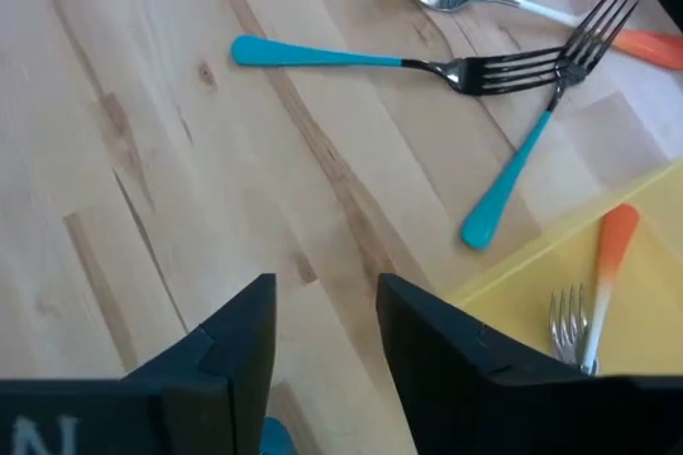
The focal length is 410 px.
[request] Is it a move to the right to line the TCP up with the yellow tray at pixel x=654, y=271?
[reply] yes
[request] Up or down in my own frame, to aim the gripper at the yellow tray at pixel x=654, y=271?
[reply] down
